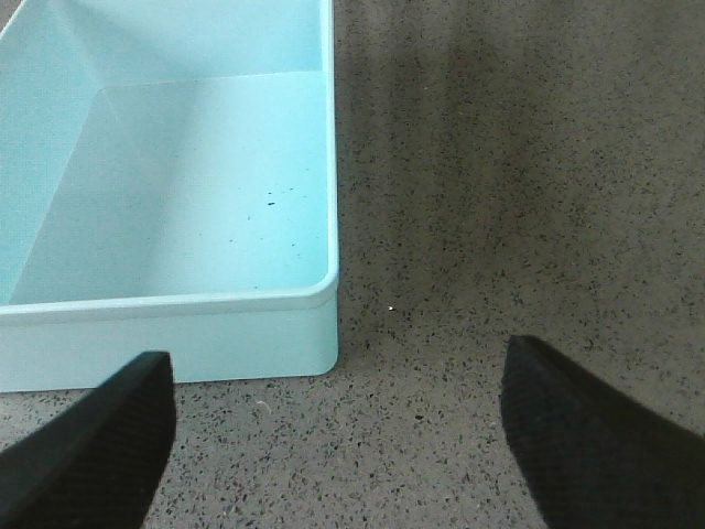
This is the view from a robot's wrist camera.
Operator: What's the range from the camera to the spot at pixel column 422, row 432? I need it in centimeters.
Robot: 29.3 cm
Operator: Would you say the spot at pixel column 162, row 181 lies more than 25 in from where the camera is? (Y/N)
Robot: N
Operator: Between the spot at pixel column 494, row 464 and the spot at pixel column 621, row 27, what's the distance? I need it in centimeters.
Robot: 42.7 cm
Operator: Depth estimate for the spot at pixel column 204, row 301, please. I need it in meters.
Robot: 0.234 m
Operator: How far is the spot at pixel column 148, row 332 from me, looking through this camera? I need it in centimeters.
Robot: 25.8 cm
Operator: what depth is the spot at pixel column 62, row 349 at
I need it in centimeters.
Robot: 27.2 cm
